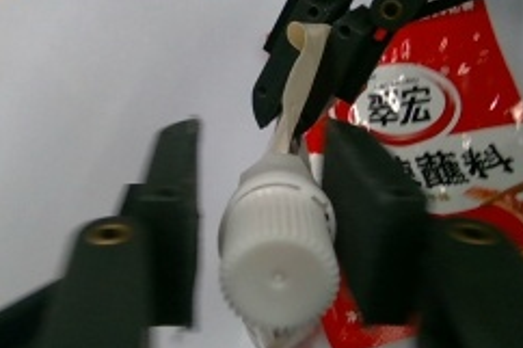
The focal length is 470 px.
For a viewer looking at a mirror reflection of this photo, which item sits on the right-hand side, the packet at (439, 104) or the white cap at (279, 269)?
the white cap

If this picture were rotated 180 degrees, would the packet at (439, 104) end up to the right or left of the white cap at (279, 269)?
left

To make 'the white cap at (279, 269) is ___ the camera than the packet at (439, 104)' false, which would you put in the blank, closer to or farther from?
farther from

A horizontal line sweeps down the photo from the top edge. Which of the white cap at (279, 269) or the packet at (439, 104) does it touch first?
the packet

